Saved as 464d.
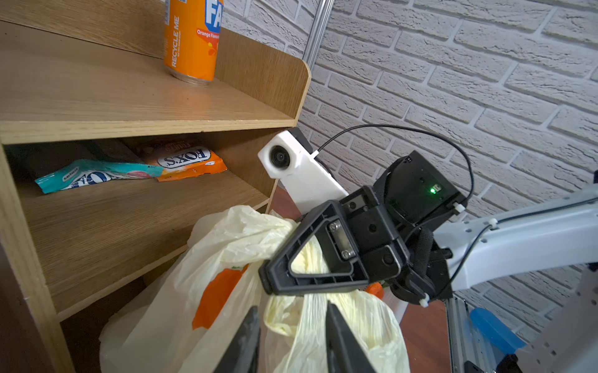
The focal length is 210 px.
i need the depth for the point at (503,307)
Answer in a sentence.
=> In this image, the depth of the point at (503,307) is roughly 59.9 cm.
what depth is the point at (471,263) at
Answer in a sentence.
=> The point at (471,263) sits 23.7 cm from the camera.
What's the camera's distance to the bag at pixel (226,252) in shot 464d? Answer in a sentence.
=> Looking through the camera, the bag at pixel (226,252) in shot 464d is about 13.4 cm away.
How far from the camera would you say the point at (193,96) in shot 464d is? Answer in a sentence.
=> The point at (193,96) in shot 464d lies at roughly 25.1 cm from the camera.
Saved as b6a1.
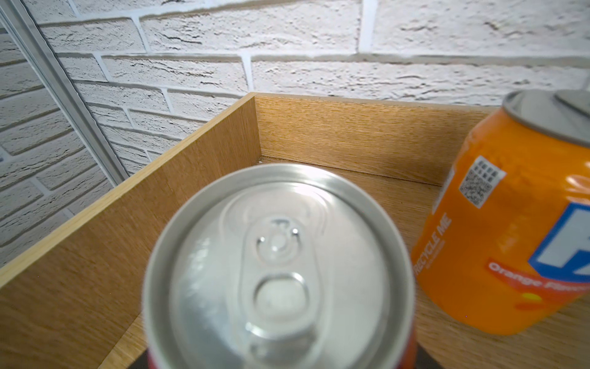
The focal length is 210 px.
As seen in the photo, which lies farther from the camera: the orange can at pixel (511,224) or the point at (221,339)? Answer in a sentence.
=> Comparing the point at (221,339) and the orange can at pixel (511,224), the more distant object is the orange can at pixel (511,224).
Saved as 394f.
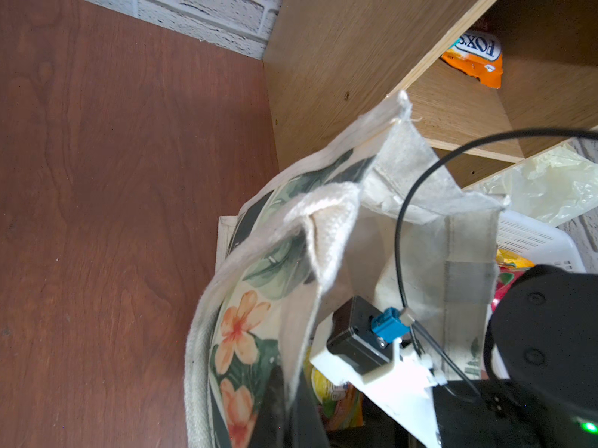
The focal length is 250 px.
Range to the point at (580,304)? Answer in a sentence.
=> The z-distance from the camera to the point at (580,304) is 11.4 cm.
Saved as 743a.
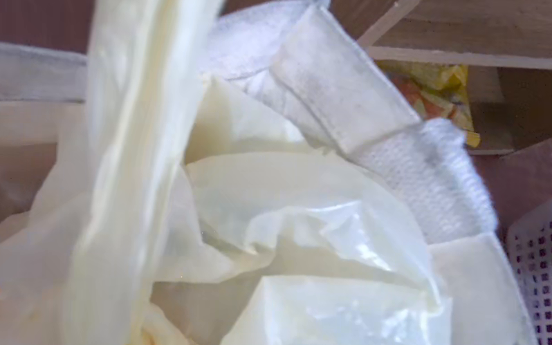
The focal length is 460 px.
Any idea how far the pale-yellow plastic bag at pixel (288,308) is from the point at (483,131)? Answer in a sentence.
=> Going straight from the pale-yellow plastic bag at pixel (288,308) to the point at (483,131) covers 46.1 cm.
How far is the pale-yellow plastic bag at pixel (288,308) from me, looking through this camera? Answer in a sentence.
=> As far as I can tell, the pale-yellow plastic bag at pixel (288,308) is 12.7 cm from the camera.
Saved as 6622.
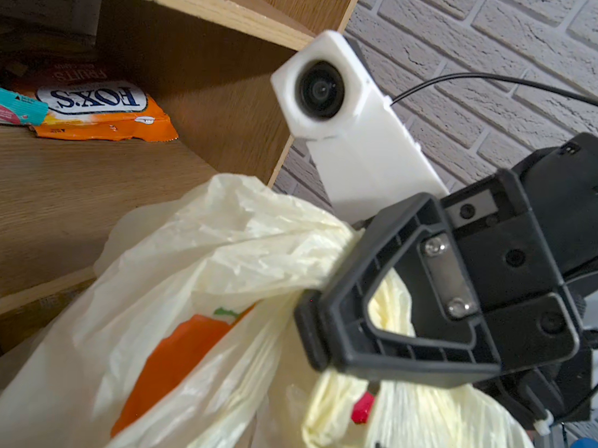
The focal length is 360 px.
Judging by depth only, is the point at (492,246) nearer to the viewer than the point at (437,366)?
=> nope
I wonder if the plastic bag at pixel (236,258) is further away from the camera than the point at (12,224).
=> nope
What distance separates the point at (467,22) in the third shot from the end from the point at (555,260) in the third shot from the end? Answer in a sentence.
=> A string stretched from the point at (467,22) in the third shot from the end to the point at (555,260) in the third shot from the end would measure 62.2 cm.
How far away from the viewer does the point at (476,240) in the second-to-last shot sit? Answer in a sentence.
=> The point at (476,240) in the second-to-last shot sits 16.0 cm from the camera.
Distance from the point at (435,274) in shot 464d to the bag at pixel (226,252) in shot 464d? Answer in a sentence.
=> Measured in 3D, the distance from the bag at pixel (226,252) in shot 464d to the point at (435,274) in shot 464d is 23.6 cm.
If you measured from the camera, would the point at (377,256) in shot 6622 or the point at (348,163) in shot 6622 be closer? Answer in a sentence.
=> From the camera's viewpoint, the closer of the point at (377,256) in shot 6622 and the point at (348,163) in shot 6622 is the point at (377,256) in shot 6622.
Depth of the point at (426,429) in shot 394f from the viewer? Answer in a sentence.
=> From where the picture was taken, the point at (426,429) in shot 394f is about 16.0 cm away.
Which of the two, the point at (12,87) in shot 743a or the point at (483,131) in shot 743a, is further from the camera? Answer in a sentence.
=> Ranking the point at (12,87) in shot 743a and the point at (483,131) in shot 743a by depth, the farther comes out as the point at (483,131) in shot 743a.
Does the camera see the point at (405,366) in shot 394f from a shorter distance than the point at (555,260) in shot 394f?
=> yep
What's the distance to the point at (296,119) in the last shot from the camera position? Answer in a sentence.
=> The point at (296,119) in the last shot has a depth from the camera of 16.2 cm.
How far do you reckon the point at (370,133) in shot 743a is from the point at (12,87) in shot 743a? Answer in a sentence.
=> A string stretched from the point at (370,133) in shot 743a to the point at (12,87) in shot 743a would measure 10.9 cm.
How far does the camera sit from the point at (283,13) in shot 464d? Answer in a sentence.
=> The range from the camera to the point at (283,13) in shot 464d is 55.6 cm.
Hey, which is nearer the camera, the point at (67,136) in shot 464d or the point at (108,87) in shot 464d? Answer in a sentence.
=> Checking the point at (67,136) in shot 464d against the point at (108,87) in shot 464d, the one with less depth is the point at (67,136) in shot 464d.
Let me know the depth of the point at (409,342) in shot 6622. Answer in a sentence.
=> Seen from the camera, the point at (409,342) in shot 6622 lies at a depth of 9.8 cm.
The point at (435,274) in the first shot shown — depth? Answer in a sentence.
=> The point at (435,274) in the first shot shown lies at roughly 24.0 cm from the camera.
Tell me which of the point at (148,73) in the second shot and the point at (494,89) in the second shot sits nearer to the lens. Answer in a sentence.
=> Comparing the point at (148,73) in the second shot with the point at (494,89) in the second shot, the nearer to the camera is the point at (494,89) in the second shot.
